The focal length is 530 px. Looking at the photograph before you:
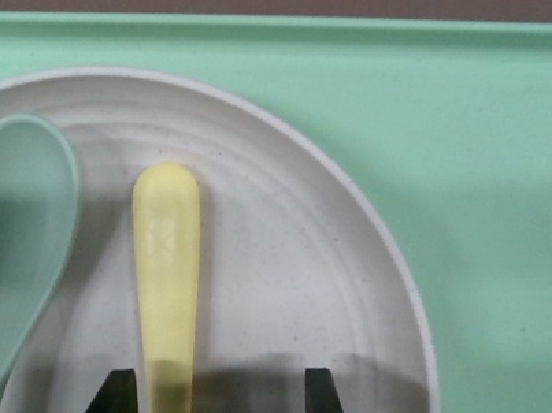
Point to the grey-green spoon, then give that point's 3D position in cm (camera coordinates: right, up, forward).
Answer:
[13, 268], at (-8.3, -2.0, 16.3)

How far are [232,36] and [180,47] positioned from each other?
1.8cm

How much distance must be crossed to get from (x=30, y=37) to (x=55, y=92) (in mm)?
35

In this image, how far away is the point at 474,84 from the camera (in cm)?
18.0

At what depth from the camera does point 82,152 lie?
0.576 feet

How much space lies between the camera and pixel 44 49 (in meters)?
0.18

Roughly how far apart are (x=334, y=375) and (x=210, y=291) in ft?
0.16

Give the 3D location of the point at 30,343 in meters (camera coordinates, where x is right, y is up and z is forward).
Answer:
(-0.084, -0.047, 0.177)

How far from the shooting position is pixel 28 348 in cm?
17.7

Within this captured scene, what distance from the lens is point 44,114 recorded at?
0.17m

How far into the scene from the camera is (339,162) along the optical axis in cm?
18.1

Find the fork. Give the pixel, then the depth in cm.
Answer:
(167,324), 16.7 cm

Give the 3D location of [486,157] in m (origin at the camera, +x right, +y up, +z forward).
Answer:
(0.070, 0.016, 0.179)

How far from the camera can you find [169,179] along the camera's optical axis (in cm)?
16.8

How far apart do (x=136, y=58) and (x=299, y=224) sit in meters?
0.08

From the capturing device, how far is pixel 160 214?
0.17m
